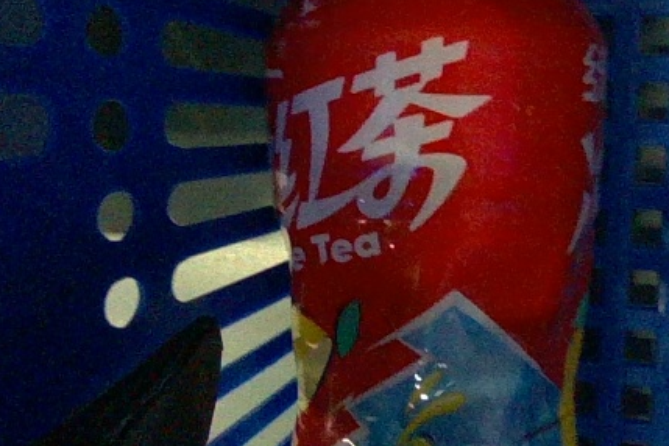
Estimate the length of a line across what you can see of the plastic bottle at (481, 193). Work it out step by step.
True span: about 5.9 cm
Edges: (275, 193), (598, 193)
Span in pixels = 598 - 275 = 323 px
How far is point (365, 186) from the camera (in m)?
0.10
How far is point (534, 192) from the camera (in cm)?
10.1
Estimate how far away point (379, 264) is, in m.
0.10
